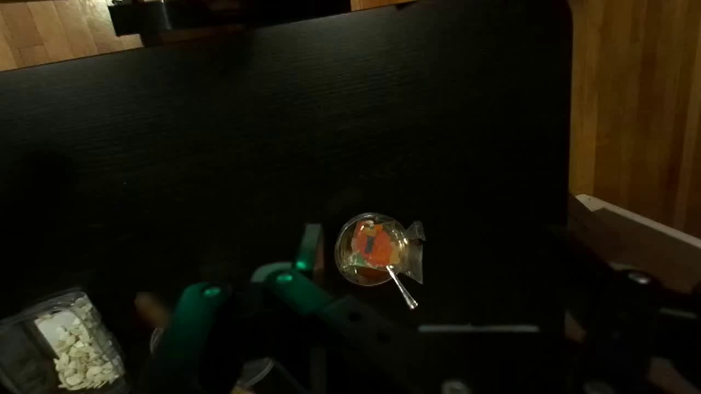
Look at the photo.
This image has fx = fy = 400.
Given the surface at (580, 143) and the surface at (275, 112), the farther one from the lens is the surface at (580, 143).
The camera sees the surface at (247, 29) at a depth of 21.4in.
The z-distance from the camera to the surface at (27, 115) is 20.5in.
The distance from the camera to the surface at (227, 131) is 22.9in.
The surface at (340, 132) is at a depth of 24.4in.
